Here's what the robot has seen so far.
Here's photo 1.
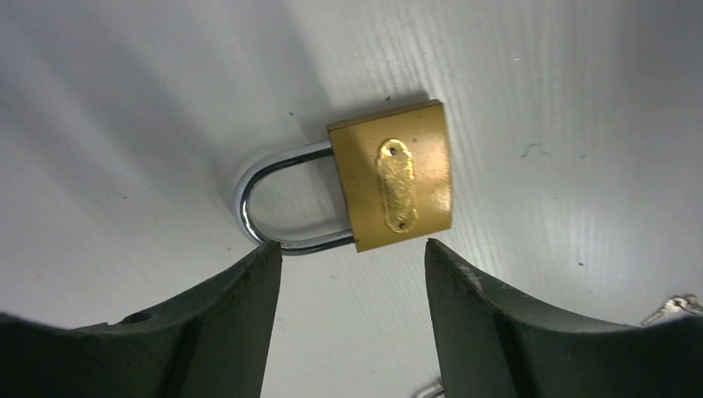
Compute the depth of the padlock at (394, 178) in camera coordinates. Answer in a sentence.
Seen from the camera, the padlock at (394, 178) lies at a depth of 15.7 centimeters.

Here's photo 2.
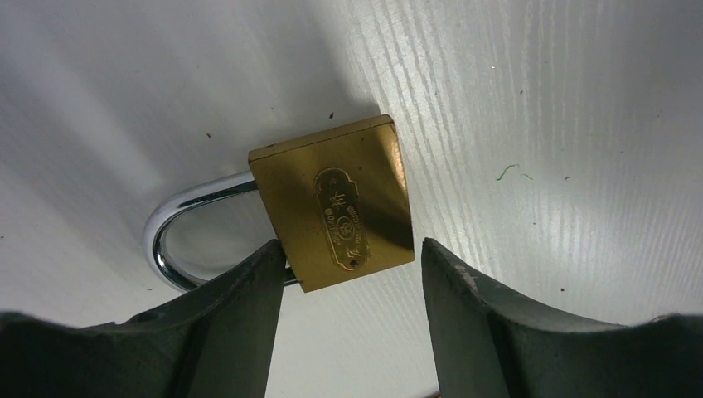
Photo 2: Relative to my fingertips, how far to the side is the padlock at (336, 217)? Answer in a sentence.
The horizontal offset in the image from the tool tip to the padlock at (336, 217) is 0.5 centimeters to the left.

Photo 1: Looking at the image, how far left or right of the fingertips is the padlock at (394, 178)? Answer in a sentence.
I need to move sideways to line up with the padlock at (394, 178), and the move is 1.8 centimeters to the right.

